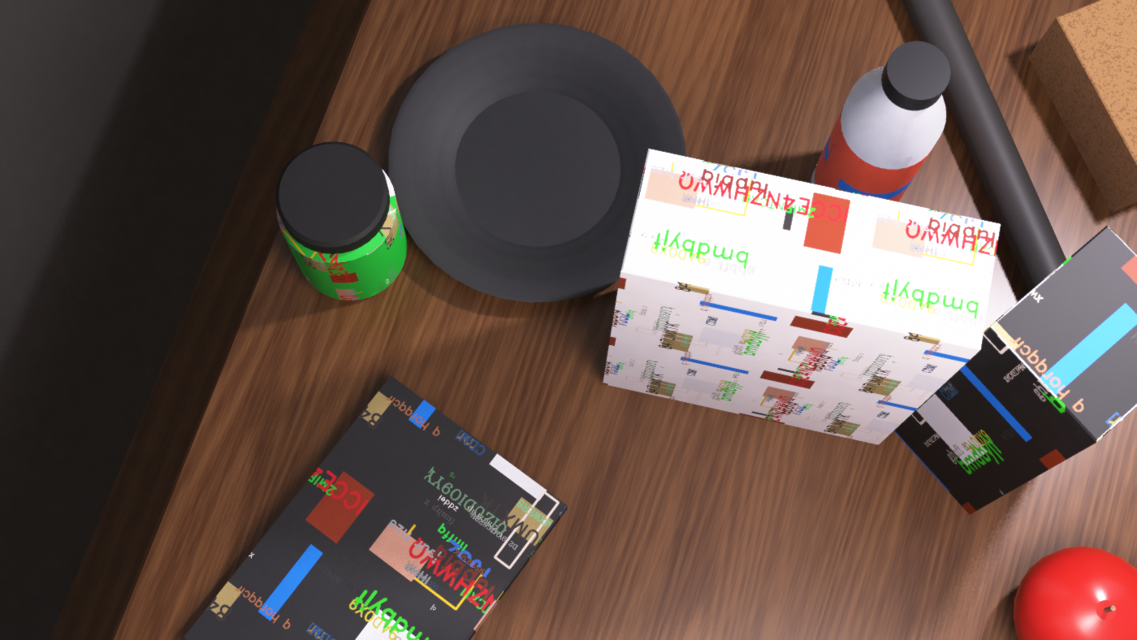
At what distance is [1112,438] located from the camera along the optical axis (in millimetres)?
862

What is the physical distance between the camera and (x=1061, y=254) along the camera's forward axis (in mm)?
866

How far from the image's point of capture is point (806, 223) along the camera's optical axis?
671 mm

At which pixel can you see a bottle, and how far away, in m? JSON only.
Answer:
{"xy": [888, 125], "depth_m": 0.769}

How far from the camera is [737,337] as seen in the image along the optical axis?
72.1 centimetres

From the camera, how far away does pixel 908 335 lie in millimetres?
661

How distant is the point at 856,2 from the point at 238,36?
67.5 cm

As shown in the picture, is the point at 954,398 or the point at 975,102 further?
the point at 975,102

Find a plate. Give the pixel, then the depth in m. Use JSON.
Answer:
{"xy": [529, 159], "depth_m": 0.896}

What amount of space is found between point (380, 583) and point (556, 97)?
0.29 m

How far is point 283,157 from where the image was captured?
155.9cm

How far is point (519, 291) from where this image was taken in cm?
86.2

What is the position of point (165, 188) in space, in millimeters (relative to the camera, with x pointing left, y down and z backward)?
(345, -113, -1355)

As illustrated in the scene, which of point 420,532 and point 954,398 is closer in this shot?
point 954,398

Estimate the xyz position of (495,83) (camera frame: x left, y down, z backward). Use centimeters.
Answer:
(4.1, -13.5, -90.3)

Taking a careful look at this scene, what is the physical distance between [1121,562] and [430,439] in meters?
0.36

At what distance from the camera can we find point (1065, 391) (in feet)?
2.16

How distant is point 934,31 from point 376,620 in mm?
450

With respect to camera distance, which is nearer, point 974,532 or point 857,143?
point 857,143
